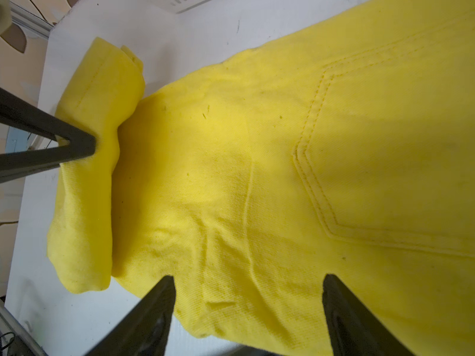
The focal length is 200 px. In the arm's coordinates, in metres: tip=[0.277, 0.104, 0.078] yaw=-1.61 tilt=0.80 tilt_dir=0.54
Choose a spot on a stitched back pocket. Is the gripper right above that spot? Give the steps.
Stitched back pocket: pixel (404, 172)
Where the gripper would land: (283, 264)
Offset right in the picture: about 0.075 m
Offset up in the picture: about 0.056 m
Picture right, in the arm's axes = (cos(yaw), sin(yaw)) = (cos(-1.61), sin(-1.61)) = (-0.039, -0.999)
Picture up, in the arm's axes = (-sin(yaw), cos(yaw)) = (0.999, -0.039)
Move = offset right * picture right + offset up * picture up = 0.075 * (-0.039, -0.999) + 0.056 * (0.999, -0.039) = (0.053, -0.077) m
Goal = tip + move = (0.277, 0.104) + (0.053, -0.077) = (0.330, 0.027) m
Distance to move = sqrt(0.053^2 + (-0.077)^2) = 0.093 m
Lined up (within 0.02 m)? 0.093 >= 0.02, so no
